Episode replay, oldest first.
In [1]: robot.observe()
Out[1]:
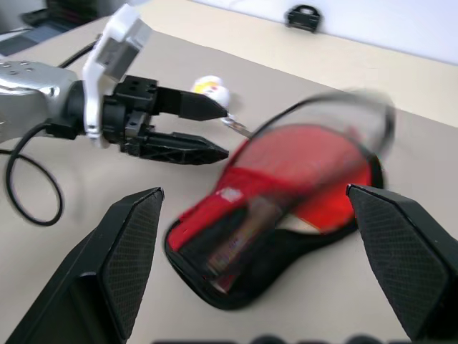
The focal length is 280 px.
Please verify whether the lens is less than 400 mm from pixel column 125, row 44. Yes.
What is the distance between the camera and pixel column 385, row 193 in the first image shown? ~87 mm.
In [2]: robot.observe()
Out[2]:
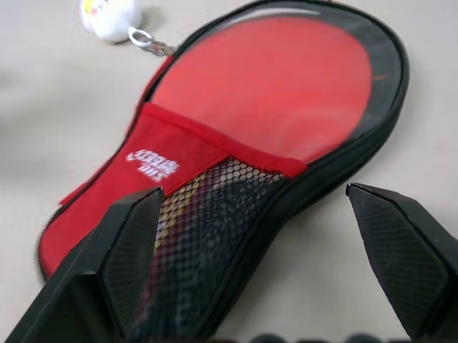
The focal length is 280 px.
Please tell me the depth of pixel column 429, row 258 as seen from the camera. ~63 mm.
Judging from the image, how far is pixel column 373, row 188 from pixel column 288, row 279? ~64 mm.
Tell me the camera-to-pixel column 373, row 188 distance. ~93 mm.
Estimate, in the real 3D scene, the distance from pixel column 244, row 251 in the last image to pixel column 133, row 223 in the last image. ~68 mm.
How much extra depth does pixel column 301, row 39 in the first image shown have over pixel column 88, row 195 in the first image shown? ~316 mm.
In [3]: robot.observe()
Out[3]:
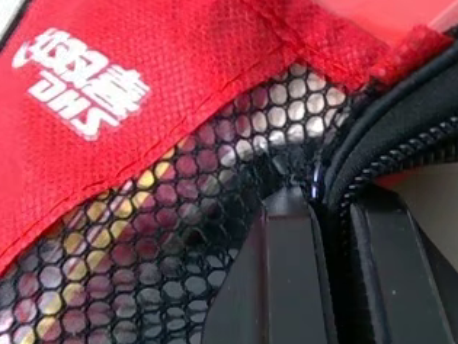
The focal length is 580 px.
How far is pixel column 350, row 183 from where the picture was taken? ~83 mm.
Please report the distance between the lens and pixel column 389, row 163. ~81 mm.
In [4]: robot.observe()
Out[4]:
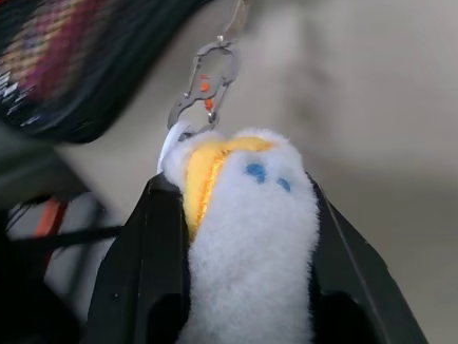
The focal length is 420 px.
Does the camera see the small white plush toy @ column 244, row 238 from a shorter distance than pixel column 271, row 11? Yes.
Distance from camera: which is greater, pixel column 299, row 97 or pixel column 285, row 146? Pixel column 299, row 97.
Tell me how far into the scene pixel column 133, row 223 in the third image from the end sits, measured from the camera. ~74 mm.
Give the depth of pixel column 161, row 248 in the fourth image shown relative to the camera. ~66 mm.
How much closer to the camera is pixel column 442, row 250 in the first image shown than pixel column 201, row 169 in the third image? 38 mm.
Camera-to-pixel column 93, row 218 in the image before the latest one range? ~105 mm.
